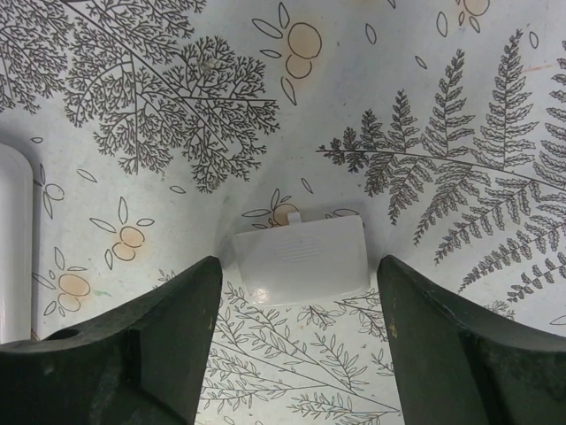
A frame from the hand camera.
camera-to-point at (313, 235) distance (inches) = 5.6
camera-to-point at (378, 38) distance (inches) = 4.6
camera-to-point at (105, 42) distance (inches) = 4.8
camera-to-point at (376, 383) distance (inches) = 7.0
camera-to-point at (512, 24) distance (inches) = 4.5
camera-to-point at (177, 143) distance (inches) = 5.3
